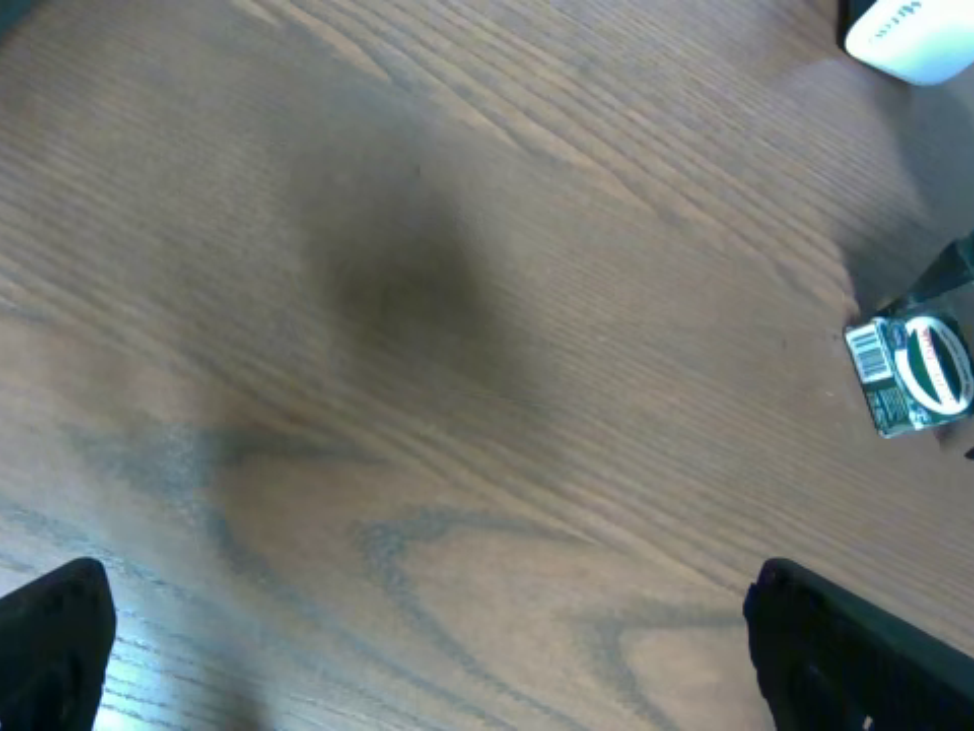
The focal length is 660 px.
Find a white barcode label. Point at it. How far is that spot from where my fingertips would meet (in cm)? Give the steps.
Where the fingertips would meet: at (419, 600), depth: about 9.5 cm
White barcode label: at (863, 342), depth: about 37.2 cm
Forward = object depth - fingertip depth = 37.2 - 9.5 = 27.7 cm
Right of the fingertips: about 25.0 cm
Down from the fingertips: about -4.8 cm
Distance = sqrt(forward^2 + right^2 + down^2) = sqrt(27.7^2 + 25.0^2 + (-4.8)^2) = 37.6 cm
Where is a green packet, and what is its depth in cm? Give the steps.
Location: (922, 388)
Edge pixels: (864, 388), (969, 350)
Size in pixels = sqrt((969 - 864)^2 + (388 - 350)^2) = 112 px
True size: about 5.9 cm
Distance from the camera = focal length * true size / size in pixels = 660 * 5.9 / 112 = 34.8 cm
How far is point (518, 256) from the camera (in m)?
0.33
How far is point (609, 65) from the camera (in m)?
0.38
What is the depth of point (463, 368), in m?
0.31
